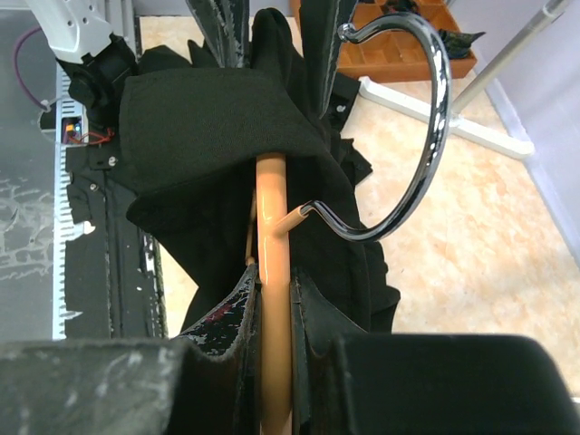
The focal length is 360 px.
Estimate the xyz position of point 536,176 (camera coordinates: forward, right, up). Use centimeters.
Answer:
(70.2, 49.4, 8.8)

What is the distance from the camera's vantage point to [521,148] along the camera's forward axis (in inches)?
27.34

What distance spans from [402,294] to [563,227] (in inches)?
14.73

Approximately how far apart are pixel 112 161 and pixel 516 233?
0.695 m

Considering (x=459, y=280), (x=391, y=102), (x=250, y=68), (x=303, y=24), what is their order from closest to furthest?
(x=250, y=68)
(x=303, y=24)
(x=459, y=280)
(x=391, y=102)

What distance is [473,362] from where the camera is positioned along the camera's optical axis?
33 mm

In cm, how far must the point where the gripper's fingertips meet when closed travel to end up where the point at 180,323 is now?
37.6

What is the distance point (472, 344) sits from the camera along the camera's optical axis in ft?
0.111

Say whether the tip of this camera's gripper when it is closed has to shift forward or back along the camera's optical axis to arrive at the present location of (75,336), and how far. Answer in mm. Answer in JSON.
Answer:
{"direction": "forward", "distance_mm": 294}

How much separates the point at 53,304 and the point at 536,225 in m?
0.795

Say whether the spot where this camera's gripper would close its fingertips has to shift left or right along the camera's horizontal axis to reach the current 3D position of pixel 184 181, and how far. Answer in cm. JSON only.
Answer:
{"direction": "left", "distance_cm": 3.8}

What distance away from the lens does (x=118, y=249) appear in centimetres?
49.3

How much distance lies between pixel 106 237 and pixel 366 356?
0.533 m

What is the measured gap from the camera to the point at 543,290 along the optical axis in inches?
23.58

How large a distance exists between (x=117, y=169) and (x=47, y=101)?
0.179 metres

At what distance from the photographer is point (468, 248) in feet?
1.984

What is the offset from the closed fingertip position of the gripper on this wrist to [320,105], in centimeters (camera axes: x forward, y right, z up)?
(4.0, 2.0, 8.1)

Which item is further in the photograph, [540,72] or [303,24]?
[540,72]

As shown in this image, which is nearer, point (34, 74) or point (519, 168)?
point (34, 74)

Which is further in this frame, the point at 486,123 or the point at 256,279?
the point at 486,123

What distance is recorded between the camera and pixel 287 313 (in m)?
0.091

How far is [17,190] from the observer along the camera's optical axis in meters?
0.503

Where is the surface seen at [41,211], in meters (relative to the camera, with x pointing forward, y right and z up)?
(0.496, -0.351, 0.012)

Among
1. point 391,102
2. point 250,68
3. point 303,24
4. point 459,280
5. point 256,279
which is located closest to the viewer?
point 256,279

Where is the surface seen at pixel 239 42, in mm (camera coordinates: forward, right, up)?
(159, -23, 80)

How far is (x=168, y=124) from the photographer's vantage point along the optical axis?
5.62 inches

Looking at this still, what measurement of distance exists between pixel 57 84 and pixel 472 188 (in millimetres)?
749
